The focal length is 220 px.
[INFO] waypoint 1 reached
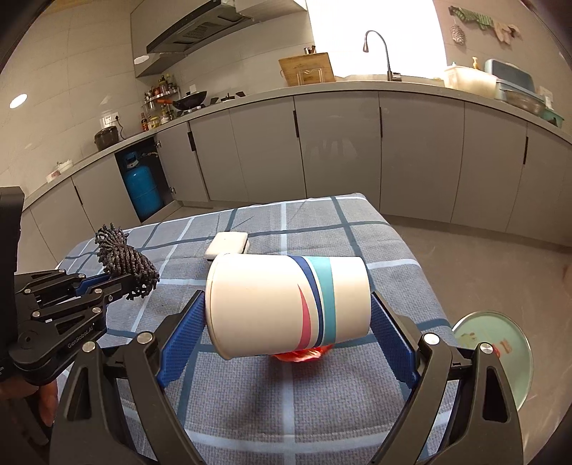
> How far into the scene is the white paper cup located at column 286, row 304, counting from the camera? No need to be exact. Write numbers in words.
Ten centimetres.
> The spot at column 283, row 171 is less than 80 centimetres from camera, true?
No.
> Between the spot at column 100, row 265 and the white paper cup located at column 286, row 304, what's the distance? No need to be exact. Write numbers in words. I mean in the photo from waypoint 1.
Fifty-two centimetres.
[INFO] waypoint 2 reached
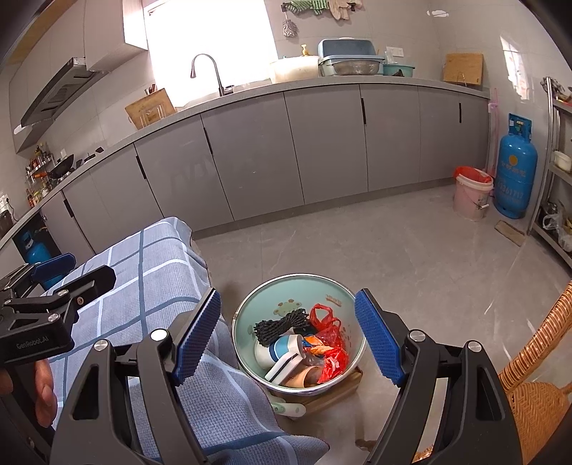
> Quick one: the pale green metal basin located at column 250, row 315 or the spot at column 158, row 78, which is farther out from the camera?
The spot at column 158, row 78.
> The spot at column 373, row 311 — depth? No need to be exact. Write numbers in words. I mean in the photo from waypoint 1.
Eleven centimetres.
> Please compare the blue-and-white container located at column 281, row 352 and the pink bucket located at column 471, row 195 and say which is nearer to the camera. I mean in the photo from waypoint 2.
The blue-and-white container.
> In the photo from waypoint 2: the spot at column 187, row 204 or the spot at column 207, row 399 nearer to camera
The spot at column 207, row 399.
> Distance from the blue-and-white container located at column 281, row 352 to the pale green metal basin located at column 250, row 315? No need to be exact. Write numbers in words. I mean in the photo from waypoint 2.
Nine centimetres.
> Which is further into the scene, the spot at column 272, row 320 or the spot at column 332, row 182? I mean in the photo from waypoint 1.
The spot at column 332, row 182.
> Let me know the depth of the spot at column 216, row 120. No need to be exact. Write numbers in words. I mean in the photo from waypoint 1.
One hundred twenty-two centimetres.
